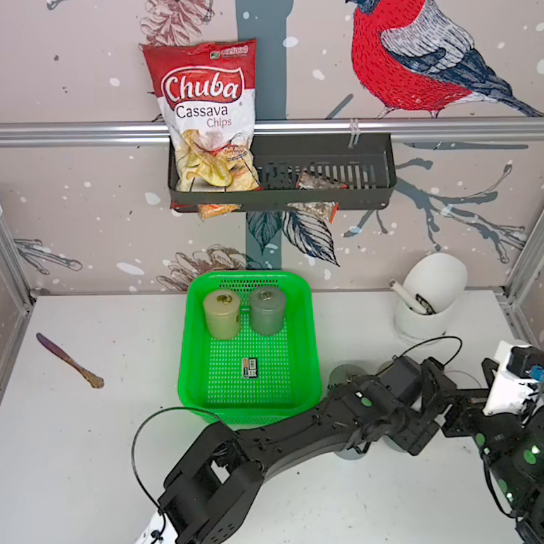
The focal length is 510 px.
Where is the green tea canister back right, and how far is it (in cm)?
(266, 302), 108.6 cm
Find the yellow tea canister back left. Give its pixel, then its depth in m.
(222, 306), 1.085 m
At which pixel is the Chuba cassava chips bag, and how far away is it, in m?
(210, 128), 0.851 m
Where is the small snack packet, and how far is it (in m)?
(310, 181), 0.925 m
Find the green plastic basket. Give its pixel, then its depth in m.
(250, 353), 1.107 m
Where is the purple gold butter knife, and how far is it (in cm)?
(96, 381), 106.6 cm
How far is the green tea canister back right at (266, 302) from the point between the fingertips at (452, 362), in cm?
46.2
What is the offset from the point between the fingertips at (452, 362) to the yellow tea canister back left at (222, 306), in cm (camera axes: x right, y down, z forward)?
-33.4, -9.9, 37.8
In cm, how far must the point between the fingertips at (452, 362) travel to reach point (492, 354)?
10.1
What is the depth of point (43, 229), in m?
1.137
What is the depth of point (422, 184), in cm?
108.8
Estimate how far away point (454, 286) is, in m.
1.053
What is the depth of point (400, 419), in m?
0.794
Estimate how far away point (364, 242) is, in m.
1.190
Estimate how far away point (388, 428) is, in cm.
73.2
